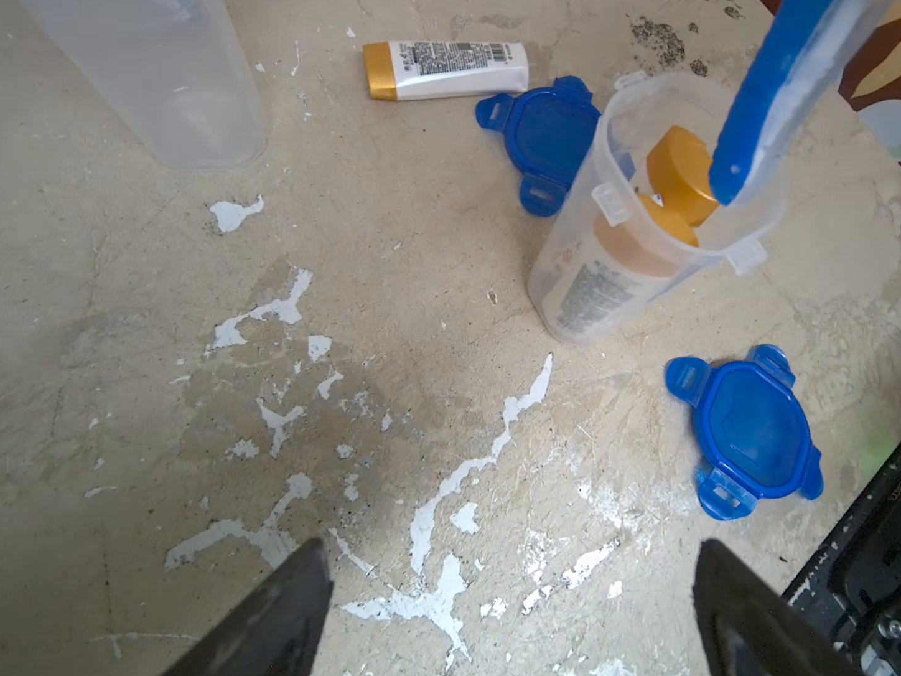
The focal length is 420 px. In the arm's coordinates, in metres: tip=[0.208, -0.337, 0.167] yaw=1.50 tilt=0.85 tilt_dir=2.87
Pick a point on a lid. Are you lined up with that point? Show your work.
Lid: pixel (750, 419)
Spot straight below the gripper: (454, 525)
Error right in the image ≈ 0.196 m
Error up in the image ≈ 0.059 m
Image right, in the arm's axes = (cos(yaw), sin(yaw)) = (cos(1.50), sin(1.50)) = (0.071, 0.997)
Image up, in the arm's axes = (-sin(yaw), cos(yaw)) = (-0.997, 0.071)
Move = error right × image right + error up × image up = 0.196 × (0.071, 0.997) + 0.059 × (-0.997, 0.071) = (-0.045, 0.200) m
Goal = tip + move = (0.208, -0.337) + (-0.045, 0.200) = (0.163, -0.137) m
Distance to move = √((-0.045)² + 0.200²) = 0.205 m
Lined up (within 0.02 m)? 0.205 ≥ 0.02, so no
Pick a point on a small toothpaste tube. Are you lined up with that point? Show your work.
Small toothpaste tube: pixel (410, 70)
Spot straight below the gripper: (454, 525)
Error right in the image ≈ -0.045 m
Error up in the image ≈ 0.276 m
Image right, in the arm's axes = (cos(yaw), sin(yaw)) = (cos(1.50), sin(1.50)) = (0.071, 0.997)
Image up, in the arm's axes = (-sin(yaw), cos(yaw)) = (-0.997, 0.071)
Move = error right × image right + error up × image up = -0.045 × (0.071, 0.997) + 0.276 × (-0.997, 0.071) = (-0.278, -0.025) m
Goal = tip + move = (0.208, -0.337) + (-0.278, -0.025) = (-0.070, -0.362) m
Distance to move = √((-0.278)² + (-0.025)²) = 0.279 m
Lined up (within 0.02 m)? 0.279 ≥ 0.02, so no
